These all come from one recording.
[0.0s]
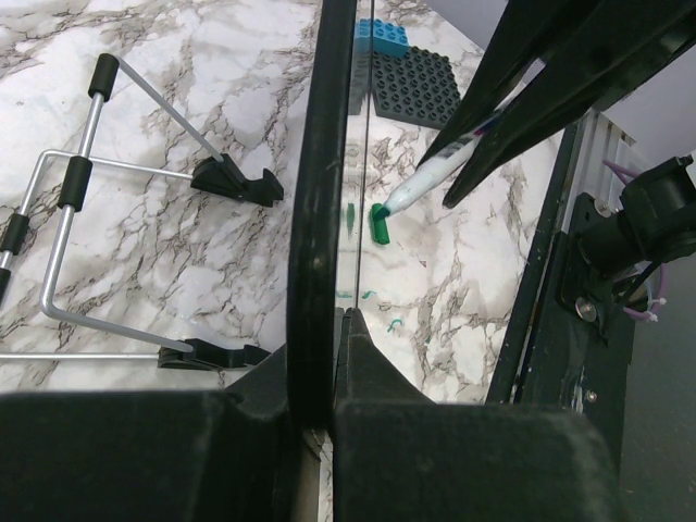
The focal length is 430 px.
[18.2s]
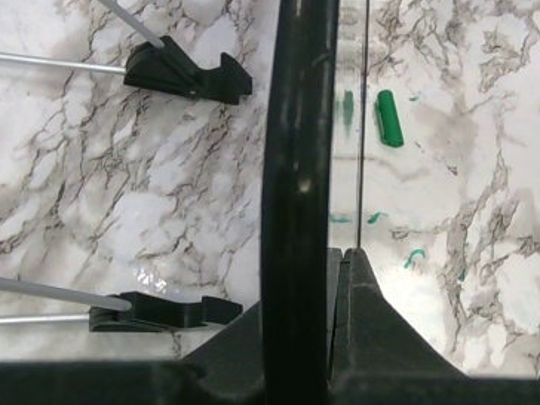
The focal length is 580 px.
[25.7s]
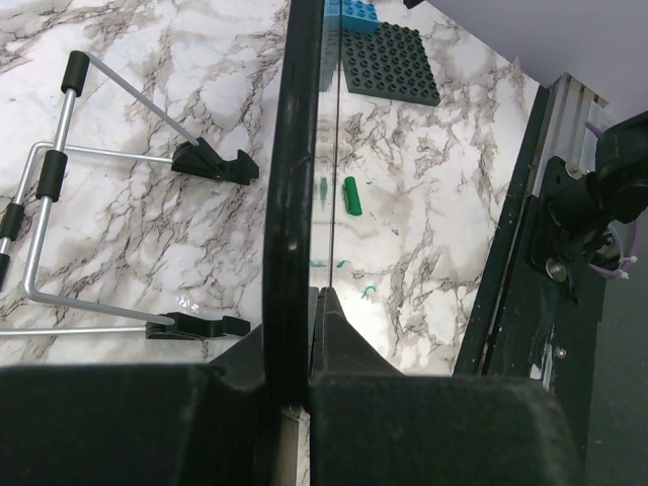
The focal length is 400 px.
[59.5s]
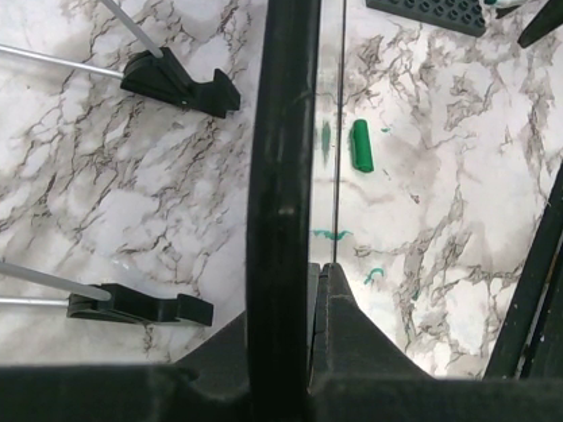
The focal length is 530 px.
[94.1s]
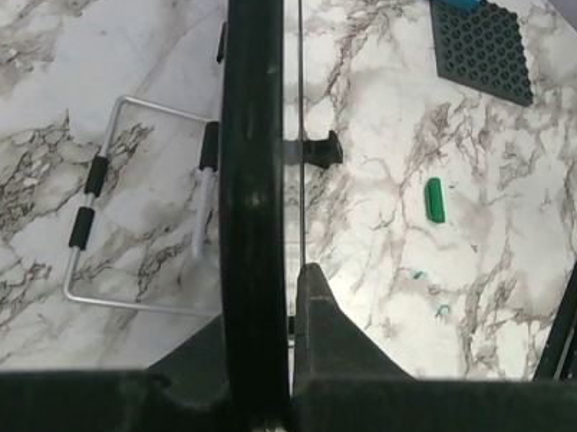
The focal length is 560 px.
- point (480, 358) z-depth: 0.469 meters
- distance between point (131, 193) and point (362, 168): 0.197 meters
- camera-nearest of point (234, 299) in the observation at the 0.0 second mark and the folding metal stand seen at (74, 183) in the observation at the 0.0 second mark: the folding metal stand seen at (74, 183) in the observation at the 0.0 second mark
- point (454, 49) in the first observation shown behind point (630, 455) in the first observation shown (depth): 0.189 meters
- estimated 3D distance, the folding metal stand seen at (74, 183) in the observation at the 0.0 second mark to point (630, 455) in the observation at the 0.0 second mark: 0.521 meters
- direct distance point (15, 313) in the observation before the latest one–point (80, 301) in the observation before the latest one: 0.035 meters
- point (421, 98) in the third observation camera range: 0.501 meters
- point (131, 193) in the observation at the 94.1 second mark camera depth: 0.386 meters
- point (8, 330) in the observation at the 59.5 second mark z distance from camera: 0.281 meters
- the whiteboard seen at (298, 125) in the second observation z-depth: 0.069 meters
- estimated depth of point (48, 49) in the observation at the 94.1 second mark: 0.395 meters
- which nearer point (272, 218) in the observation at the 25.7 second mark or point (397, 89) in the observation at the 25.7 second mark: point (272, 218) in the observation at the 25.7 second mark
